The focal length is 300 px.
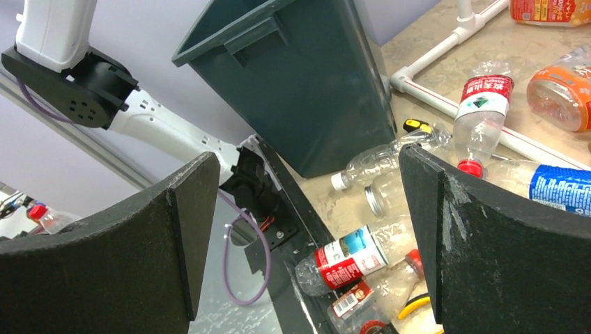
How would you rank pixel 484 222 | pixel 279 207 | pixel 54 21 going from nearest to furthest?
pixel 484 222, pixel 54 21, pixel 279 207

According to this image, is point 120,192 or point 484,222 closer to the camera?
point 484,222

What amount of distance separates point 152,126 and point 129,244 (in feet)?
1.224

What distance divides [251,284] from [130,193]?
42.4 centimetres

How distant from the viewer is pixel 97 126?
0.379 metres

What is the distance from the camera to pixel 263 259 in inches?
19.55

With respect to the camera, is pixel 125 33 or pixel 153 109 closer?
pixel 153 109

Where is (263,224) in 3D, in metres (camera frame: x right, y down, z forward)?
(-0.065, 0.092, 0.520)

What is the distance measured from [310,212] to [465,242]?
430mm

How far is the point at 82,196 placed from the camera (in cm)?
68.4

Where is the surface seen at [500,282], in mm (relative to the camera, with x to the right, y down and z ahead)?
(45, 25, 68)

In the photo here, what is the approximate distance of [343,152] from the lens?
0.497 m

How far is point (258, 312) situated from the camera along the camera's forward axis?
0.441m

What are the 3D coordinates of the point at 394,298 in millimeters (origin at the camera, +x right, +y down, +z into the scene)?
(106, 144, 341)

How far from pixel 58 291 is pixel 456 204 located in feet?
0.297

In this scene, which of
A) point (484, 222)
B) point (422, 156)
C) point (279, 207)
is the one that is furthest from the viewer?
point (279, 207)

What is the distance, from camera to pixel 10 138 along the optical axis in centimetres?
59.4

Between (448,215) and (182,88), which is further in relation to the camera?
(182,88)

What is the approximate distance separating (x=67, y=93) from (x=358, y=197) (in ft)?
1.344

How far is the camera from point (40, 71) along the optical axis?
0.327 metres

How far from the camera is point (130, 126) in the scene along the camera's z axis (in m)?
0.394

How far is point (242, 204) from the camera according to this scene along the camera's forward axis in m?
0.481

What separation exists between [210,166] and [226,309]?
16.09 inches
